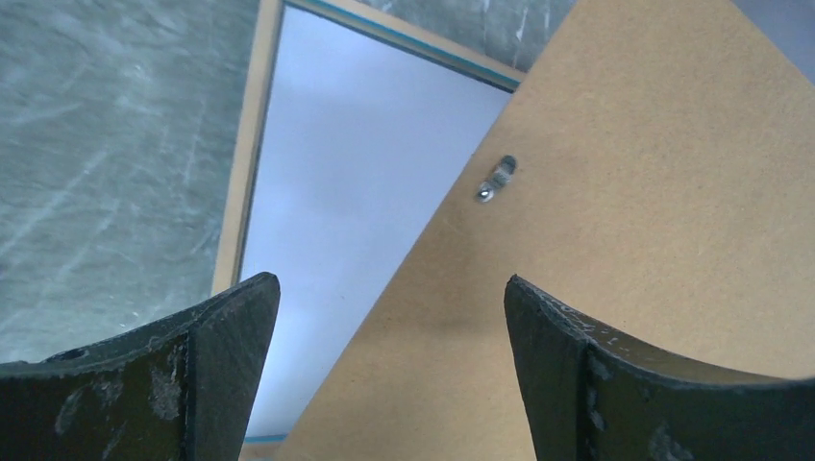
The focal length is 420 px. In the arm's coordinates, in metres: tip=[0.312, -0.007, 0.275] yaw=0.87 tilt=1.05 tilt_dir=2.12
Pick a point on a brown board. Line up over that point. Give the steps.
Brown board: at (649, 218)
Spot straight below the gripper: (261, 270)
Error right in the picture: about 0.116 m
Error up in the picture: about 0.027 m
Picture right, in the arm's axes = (cos(yaw), sin(yaw)) = (cos(0.87), sin(0.87)) = (0.645, 0.764)
Picture up, in the arm's axes = (-sin(yaw), cos(yaw)) = (-0.764, 0.645)
Move = error right * picture right + error up * picture up = 0.116 * (0.645, 0.764) + 0.027 * (-0.764, 0.645) = (0.054, 0.106) m
Target = tip + move = (0.312, -0.007) + (0.054, 0.106) = (0.366, 0.099) m
Length of the move = sqrt(0.054^2 + 0.106^2) = 0.119 m
Lined up before moving (within 0.02 m)? 0.119 >= 0.02, so no
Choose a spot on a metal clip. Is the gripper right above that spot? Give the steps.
Metal clip: at (499, 180)
Spot straight below the gripper: (261, 270)
Error right in the picture: about 0.042 m
Error up in the picture: about 0.040 m
Picture right, in the arm's axes = (cos(yaw), sin(yaw)) = (cos(0.87), sin(0.87)) = (0.645, 0.764)
Picture up, in the arm's axes = (-sin(yaw), cos(yaw)) = (-0.764, 0.645)
Move = error right * picture right + error up * picture up = 0.042 * (0.645, 0.764) + 0.040 * (-0.764, 0.645) = (-0.003, 0.058) m
Target = tip + move = (0.312, -0.007) + (-0.003, 0.058) = (0.309, 0.051) m
Length of the move = sqrt((-0.003)^2 + 0.058^2) = 0.058 m
Lined up (within 0.02 m)? 0.058 >= 0.02, so no
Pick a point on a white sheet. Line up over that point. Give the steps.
White sheet: at (381, 119)
Spot straight below the gripper: (261, 270)
Error right in the picture: about 0.113 m
Error up in the picture: about 0.158 m
Picture right, in the arm's axes = (cos(yaw), sin(yaw)) = (cos(0.87), sin(0.87)) = (0.645, 0.764)
Picture up, in the arm's axes = (-sin(yaw), cos(yaw)) = (-0.764, 0.645)
Move = error right * picture right + error up * picture up = 0.113 * (0.645, 0.764) + 0.158 * (-0.764, 0.645) = (-0.048, 0.188) m
Target = tip + move = (0.312, -0.007) + (-0.048, 0.188) = (0.264, 0.181) m
Length of the move = sqrt((-0.048)^2 + 0.188^2) = 0.194 m
Lined up before moving (within 0.02 m)? 0.194 >= 0.02, so no
